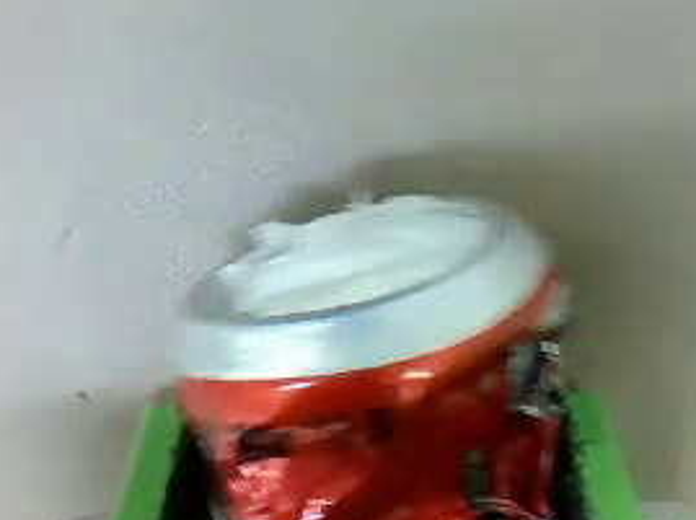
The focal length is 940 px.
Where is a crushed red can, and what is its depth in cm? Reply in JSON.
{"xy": [358, 340], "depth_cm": 11.5}
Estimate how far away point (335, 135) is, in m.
0.149
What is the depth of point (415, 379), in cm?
11.7
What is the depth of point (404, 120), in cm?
14.9
